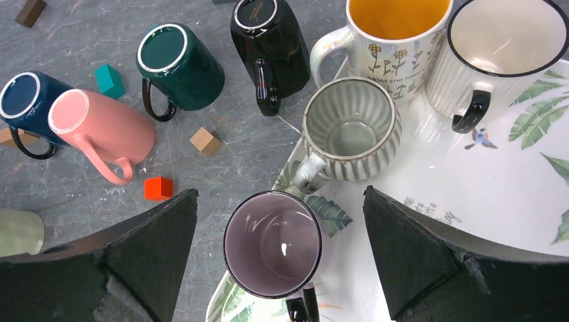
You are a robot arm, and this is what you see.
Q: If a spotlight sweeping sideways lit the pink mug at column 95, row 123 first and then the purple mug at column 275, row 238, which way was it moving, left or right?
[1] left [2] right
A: 2
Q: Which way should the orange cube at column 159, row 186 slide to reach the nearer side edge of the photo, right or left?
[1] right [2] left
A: 2
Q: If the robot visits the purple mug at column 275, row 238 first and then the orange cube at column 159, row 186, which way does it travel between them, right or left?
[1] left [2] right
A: 1
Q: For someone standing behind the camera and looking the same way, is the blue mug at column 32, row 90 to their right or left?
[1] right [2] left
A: 2
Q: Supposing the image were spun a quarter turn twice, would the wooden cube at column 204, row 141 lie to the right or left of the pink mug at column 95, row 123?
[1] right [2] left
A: 2
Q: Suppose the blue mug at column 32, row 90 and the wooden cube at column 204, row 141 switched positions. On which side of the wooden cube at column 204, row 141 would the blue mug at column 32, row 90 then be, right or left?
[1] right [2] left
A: 1
